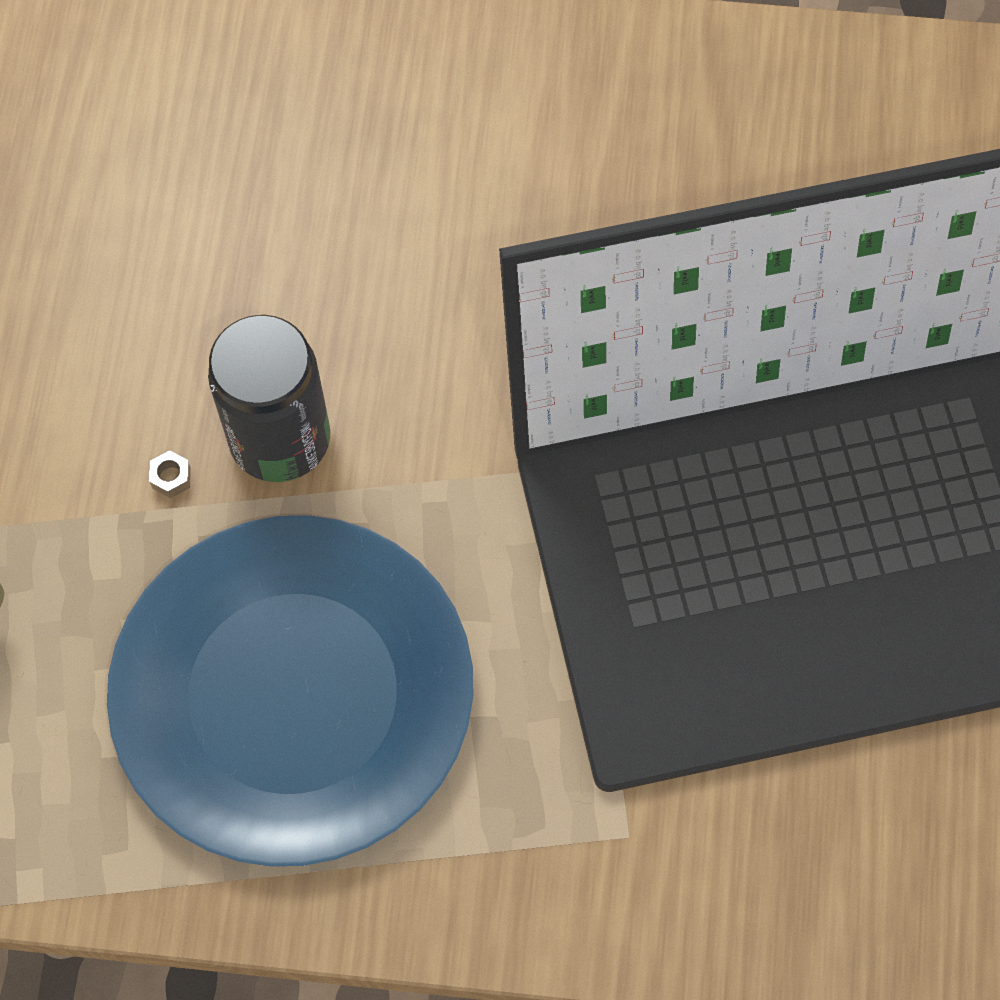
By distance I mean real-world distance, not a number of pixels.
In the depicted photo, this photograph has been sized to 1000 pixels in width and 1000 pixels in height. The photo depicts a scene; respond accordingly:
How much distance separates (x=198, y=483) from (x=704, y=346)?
35.8cm

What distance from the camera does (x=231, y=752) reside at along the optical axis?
1.430 m

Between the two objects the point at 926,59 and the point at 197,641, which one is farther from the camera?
the point at 926,59

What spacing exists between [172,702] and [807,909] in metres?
0.429

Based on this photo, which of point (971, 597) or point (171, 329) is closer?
point (971, 597)

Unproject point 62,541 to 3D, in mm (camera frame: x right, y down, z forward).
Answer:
(-295, 28, 1491)

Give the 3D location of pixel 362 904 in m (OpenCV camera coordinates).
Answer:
(-0.087, 0.256, 1.396)

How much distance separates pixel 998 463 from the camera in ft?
4.893

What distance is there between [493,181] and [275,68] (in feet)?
0.617

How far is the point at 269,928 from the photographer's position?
1391 millimetres

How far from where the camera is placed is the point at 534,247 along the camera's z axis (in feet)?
4.309

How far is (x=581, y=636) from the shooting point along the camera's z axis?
1449 millimetres

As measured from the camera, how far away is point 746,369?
57.71 inches

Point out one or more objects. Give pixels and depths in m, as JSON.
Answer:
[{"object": "plate", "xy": [290, 690], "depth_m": 1.445}, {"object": "nut", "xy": [164, 464], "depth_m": 1.504}]

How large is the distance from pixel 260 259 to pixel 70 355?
0.493 feet

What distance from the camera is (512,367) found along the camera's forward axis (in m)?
1.408

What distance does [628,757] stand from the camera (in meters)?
1.417
